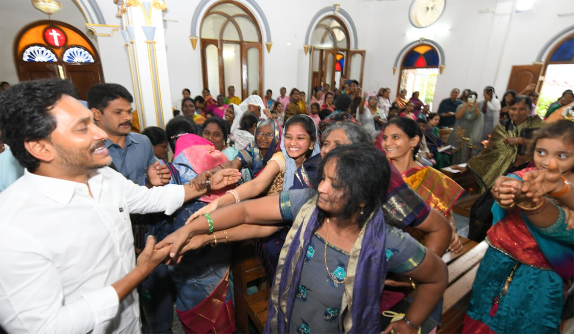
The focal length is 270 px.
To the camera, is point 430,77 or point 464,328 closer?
point 464,328

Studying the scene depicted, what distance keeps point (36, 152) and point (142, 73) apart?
160 inches

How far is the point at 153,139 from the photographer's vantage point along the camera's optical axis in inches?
101

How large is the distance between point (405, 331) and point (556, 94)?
36.9ft

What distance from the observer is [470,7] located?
9.44m

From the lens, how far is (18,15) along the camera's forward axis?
7.89 metres

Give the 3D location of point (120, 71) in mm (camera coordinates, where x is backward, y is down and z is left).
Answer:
(-6832, -2450, 4247)

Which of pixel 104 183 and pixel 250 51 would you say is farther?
pixel 250 51

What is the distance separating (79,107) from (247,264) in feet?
4.59

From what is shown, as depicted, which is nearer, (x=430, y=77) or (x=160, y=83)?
(x=160, y=83)

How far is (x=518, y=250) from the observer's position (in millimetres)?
1493

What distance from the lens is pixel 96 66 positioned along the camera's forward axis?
900 centimetres

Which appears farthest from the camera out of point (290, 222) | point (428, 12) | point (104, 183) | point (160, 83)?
point (428, 12)

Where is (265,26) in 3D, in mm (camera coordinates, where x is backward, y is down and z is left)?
(-9008, -4745, 717)

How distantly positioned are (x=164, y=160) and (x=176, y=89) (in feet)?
20.0

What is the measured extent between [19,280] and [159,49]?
175 inches

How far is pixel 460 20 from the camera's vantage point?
9.73 meters

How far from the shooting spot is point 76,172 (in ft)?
3.59

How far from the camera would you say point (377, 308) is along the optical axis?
4.00 feet

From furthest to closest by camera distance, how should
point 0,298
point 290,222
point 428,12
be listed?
point 428,12 > point 290,222 > point 0,298

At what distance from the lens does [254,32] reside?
9156mm

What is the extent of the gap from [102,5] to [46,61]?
3.84 metres

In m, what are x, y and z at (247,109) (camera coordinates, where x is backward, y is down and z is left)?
(-5.64, -1.22, 0.83)
